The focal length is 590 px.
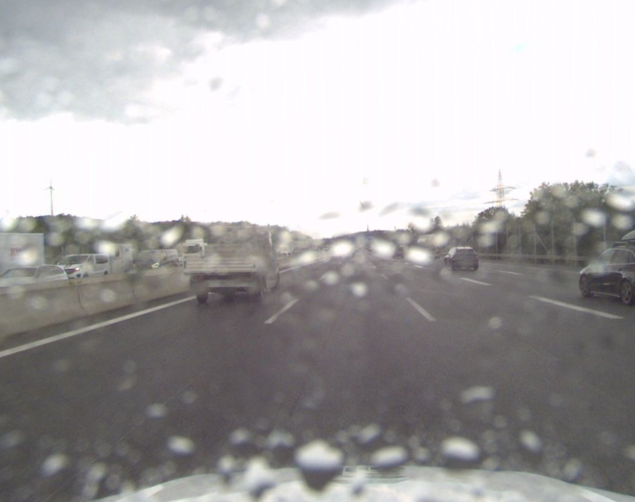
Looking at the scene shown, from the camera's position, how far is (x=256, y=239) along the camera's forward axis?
58.2 feet

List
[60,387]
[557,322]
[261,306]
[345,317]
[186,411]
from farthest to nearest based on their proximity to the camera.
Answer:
[261,306] > [345,317] > [557,322] > [60,387] > [186,411]

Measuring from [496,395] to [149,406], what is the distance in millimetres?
3448

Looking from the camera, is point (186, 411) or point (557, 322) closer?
point (186, 411)

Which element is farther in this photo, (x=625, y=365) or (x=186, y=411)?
(x=625, y=365)

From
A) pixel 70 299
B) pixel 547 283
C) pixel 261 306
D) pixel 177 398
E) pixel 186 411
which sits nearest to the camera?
pixel 186 411

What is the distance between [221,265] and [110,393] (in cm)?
870

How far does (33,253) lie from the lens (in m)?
32.0

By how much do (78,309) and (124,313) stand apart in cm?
104

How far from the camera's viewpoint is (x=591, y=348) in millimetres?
8222

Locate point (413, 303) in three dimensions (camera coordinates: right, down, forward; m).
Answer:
(2.68, 1.41, 16.03)

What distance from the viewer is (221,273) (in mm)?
15075

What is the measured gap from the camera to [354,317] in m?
13.0

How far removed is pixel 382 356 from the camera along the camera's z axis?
26.5 feet

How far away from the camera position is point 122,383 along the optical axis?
690cm

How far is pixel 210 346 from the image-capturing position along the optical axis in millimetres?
9416

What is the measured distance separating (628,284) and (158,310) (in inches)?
467

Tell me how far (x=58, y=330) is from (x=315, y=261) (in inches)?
2559

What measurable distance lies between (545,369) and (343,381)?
8.20 feet

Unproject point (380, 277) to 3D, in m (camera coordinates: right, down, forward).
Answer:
(3.31, 1.35, 30.22)

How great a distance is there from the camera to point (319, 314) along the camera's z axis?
13.7 m

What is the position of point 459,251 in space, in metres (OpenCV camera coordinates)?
(9.55, 0.01, 38.73)
